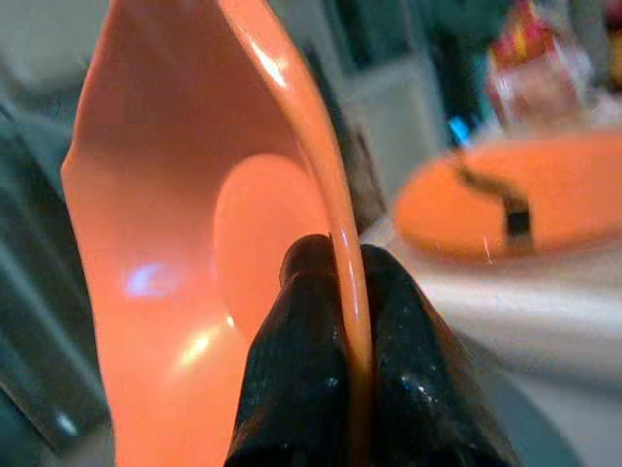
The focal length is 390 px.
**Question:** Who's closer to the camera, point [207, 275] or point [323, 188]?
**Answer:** Point [323, 188]

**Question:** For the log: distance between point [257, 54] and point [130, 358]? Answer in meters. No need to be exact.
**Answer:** About 0.18 metres

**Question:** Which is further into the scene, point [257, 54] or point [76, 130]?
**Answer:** Point [76, 130]

